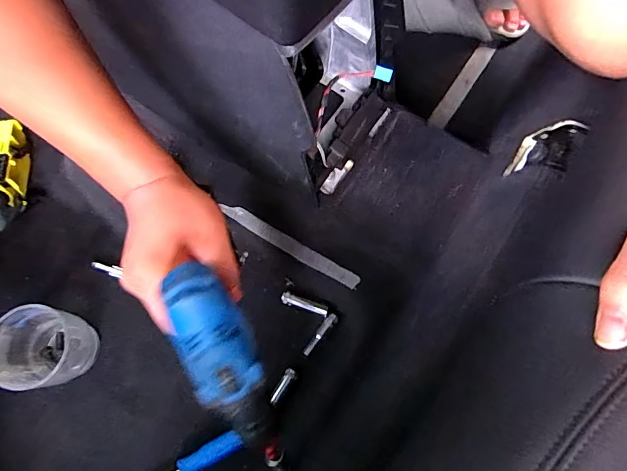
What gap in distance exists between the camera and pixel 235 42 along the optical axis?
1.079 ft

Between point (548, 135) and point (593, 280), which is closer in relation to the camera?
point (593, 280)

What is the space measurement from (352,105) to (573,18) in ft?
0.81

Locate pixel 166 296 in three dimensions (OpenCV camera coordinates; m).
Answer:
(-0.100, 0.041, 0.281)

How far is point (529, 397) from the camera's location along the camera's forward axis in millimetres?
230

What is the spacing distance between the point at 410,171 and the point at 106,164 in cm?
32.9

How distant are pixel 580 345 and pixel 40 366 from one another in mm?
563

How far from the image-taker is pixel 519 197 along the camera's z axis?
0.43 metres

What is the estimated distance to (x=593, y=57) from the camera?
337 mm

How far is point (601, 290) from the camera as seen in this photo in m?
0.23

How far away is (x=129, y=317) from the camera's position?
22.34 inches

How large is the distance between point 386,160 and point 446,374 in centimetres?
27.9

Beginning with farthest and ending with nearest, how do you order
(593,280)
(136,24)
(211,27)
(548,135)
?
(548,135) → (136,24) → (211,27) → (593,280)

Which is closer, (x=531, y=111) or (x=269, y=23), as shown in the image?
(x=269, y=23)

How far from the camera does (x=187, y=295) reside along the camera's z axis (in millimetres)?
274

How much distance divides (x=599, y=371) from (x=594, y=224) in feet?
0.37

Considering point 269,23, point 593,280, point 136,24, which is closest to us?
point 593,280

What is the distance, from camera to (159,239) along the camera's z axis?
0.32 metres

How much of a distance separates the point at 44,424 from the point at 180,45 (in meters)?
0.47

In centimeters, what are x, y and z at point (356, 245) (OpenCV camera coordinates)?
(5.0, 1.1, 48.7)

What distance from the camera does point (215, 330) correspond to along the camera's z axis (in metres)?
0.29

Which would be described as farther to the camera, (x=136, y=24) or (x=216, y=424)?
(x=216, y=424)

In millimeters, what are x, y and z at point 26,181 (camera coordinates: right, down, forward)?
(-375, -71, 536)
